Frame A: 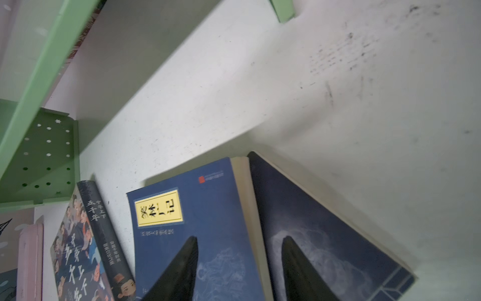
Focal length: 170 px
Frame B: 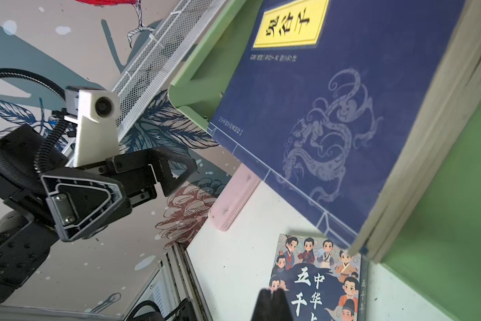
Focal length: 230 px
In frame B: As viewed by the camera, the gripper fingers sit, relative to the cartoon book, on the left.
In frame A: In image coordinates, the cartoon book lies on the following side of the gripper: left.
